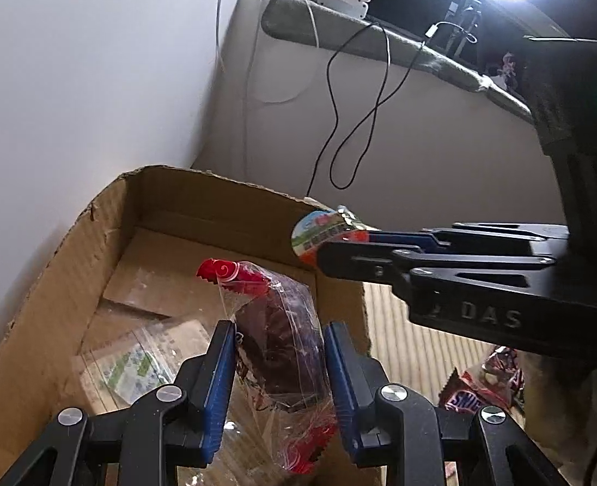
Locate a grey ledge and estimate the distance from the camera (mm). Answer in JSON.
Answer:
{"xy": [342, 29], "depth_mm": 478}

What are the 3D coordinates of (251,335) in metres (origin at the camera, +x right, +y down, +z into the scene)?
(-0.016, 0.032, 0.111)

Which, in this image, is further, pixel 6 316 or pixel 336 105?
pixel 336 105

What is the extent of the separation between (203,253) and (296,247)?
0.103 meters

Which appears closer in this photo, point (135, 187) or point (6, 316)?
point (6, 316)

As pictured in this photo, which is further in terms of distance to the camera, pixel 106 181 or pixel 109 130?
pixel 106 181

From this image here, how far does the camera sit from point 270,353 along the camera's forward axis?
0.354 ft

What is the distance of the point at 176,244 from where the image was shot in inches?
9.84

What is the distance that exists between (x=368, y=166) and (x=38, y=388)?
62.9 cm

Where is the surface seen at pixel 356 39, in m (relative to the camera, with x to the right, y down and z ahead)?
(0.103, -0.344, 0.486)

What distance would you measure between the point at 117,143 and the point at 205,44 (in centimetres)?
23.8

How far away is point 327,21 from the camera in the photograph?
0.472m

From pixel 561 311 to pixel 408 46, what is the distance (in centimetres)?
56.2

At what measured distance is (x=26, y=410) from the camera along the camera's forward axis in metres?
0.106

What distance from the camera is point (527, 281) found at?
8.1 cm

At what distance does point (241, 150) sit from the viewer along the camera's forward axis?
25.10 inches

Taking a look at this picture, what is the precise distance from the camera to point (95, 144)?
211mm

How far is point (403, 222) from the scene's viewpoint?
0.718m

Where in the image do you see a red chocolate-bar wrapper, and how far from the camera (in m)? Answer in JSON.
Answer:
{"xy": [473, 397], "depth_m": 0.209}

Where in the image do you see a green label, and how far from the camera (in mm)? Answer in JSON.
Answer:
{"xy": [125, 367], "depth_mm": 138}
